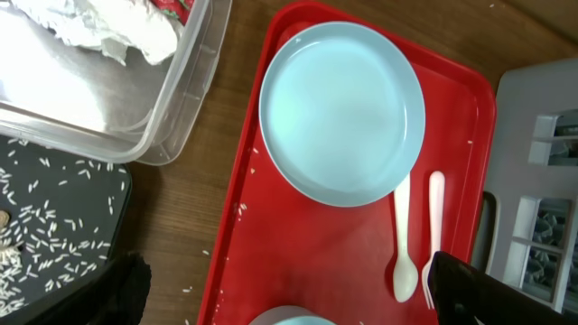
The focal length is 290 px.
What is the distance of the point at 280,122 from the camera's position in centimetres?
28.9

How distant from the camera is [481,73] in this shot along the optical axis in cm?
37.6

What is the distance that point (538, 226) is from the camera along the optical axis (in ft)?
1.002

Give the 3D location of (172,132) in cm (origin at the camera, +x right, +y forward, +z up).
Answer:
(-10.5, 26.3, 2.8)

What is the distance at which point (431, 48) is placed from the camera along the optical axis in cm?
35.2

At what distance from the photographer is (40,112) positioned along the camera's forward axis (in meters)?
0.234

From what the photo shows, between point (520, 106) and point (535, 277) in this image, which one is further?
point (520, 106)

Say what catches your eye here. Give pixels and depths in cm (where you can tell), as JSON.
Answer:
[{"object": "white tissue", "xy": [99, 26], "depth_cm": 21.4}, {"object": "red wrapper", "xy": [172, 9]}]

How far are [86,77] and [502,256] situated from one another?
0.454 meters

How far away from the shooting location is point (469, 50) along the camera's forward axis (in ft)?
1.214

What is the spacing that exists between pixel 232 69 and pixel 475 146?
0.307 meters

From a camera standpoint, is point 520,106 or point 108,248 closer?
point 108,248

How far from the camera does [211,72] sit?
27.3 centimetres

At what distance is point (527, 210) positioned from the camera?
31.6 cm

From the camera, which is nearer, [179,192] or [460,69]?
[179,192]

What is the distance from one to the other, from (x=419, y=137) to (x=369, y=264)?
0.489ft

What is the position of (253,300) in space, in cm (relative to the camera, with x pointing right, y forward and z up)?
(-3.5, 28.5, -13.4)

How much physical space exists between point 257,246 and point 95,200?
0.147 meters
